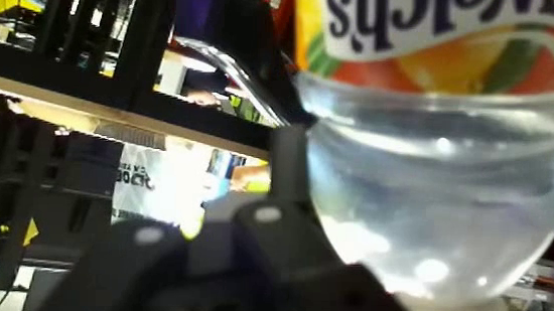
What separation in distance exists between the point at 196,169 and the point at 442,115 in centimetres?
263.8

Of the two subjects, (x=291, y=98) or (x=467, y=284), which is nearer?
(x=467, y=284)

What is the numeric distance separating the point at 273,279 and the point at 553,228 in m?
0.071

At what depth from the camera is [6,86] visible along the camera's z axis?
208.9cm

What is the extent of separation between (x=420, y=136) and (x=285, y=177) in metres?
0.026

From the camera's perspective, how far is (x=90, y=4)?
3.328 m

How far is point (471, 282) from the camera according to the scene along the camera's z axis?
14.5cm

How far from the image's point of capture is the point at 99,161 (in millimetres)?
3764

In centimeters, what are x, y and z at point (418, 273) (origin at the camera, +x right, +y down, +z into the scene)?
(2.7, 2.3, 14.4)

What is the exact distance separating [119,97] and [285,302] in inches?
93.03

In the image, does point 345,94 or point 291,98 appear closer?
point 345,94

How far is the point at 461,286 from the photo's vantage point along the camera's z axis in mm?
145

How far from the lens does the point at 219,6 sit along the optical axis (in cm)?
46.7

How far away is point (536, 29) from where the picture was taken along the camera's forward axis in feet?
0.407

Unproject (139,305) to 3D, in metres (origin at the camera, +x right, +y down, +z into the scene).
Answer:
(-0.018, 0.020, 0.103)

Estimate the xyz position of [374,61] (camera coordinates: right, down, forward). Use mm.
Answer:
(18, -17, 132)

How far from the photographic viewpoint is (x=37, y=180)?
3539mm

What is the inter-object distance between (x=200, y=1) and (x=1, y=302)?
13.047 feet

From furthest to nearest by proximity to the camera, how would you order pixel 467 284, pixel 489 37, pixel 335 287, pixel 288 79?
pixel 288 79 → pixel 467 284 → pixel 489 37 → pixel 335 287

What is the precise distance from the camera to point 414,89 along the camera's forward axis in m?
0.130

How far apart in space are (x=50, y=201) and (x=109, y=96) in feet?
4.715

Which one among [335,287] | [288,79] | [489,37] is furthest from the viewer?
[288,79]
